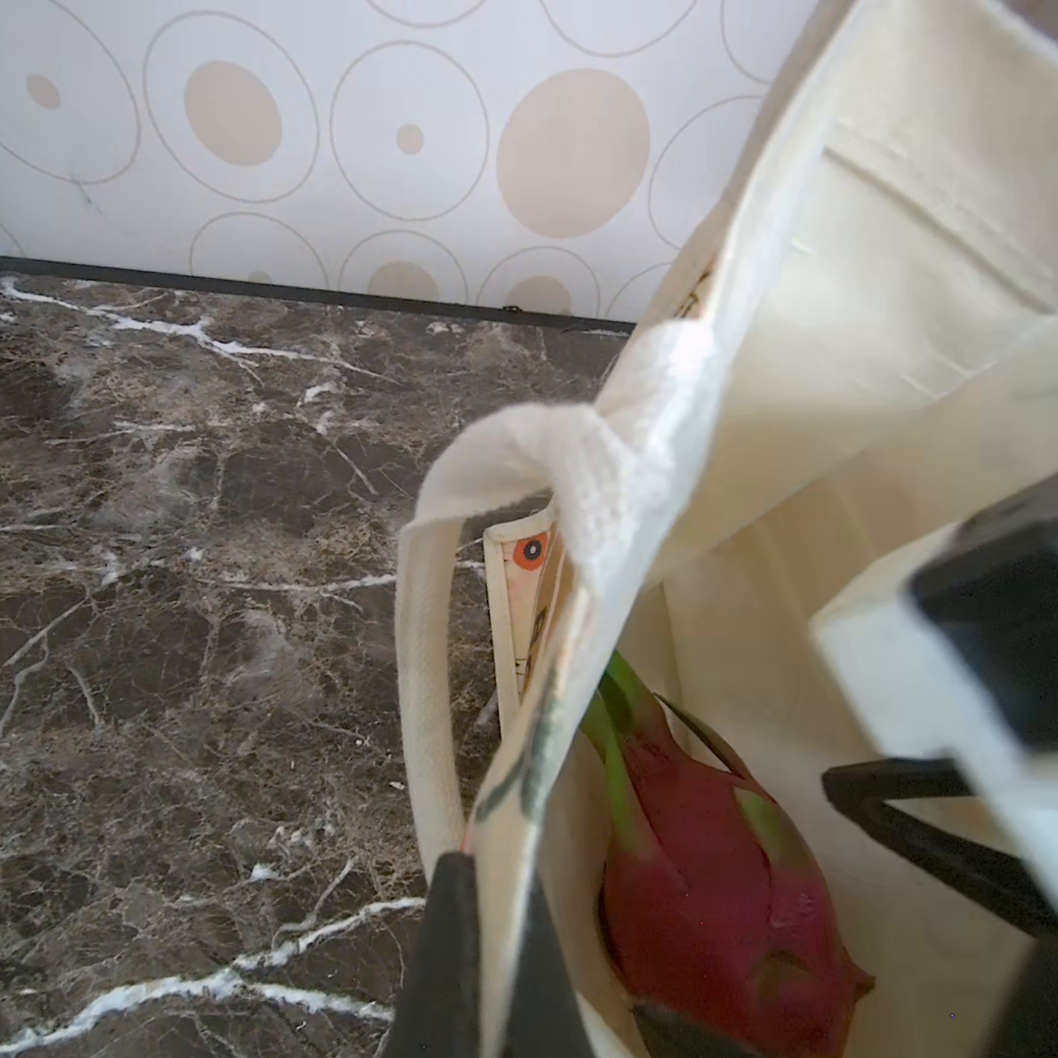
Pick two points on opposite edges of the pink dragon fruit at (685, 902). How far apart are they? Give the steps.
Real size ≈ 8.3 cm
Edge pixels: (611, 964), (787, 818)
Apparent size = √((787 - 611)² + (964 - 818)²) = 229 px
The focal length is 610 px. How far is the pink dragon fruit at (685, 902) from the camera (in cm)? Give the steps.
Distance = focal length · real size / apparent size = 610 · 8.3 / 229 = 22.1 cm
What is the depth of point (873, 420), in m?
0.158
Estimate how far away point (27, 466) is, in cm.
35.5
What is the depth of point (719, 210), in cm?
9.7
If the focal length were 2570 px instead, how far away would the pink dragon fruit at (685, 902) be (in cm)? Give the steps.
Distance = focal length · real size / apparent size = 2570 · 8.3 / 229 = 93.1 cm
